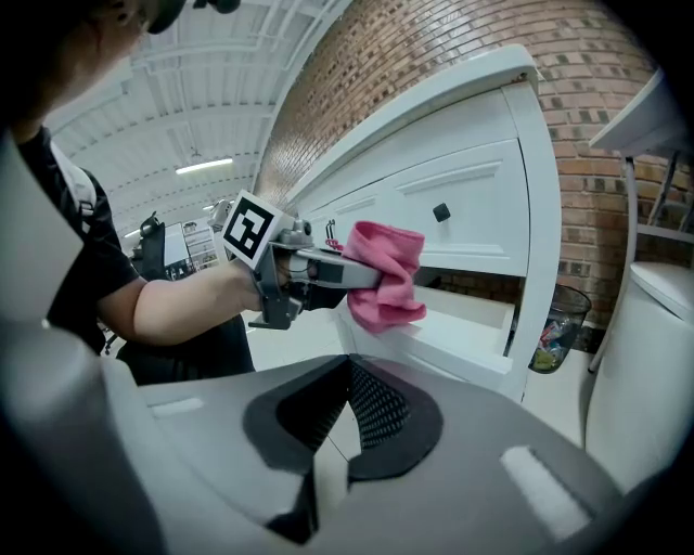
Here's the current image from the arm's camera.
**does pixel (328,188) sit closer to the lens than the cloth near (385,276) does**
No

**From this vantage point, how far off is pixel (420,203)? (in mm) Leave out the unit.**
319

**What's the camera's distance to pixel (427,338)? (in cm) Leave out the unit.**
15.6

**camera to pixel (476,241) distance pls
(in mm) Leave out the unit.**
252

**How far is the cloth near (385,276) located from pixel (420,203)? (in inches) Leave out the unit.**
9.7

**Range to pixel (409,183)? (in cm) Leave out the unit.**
31.9

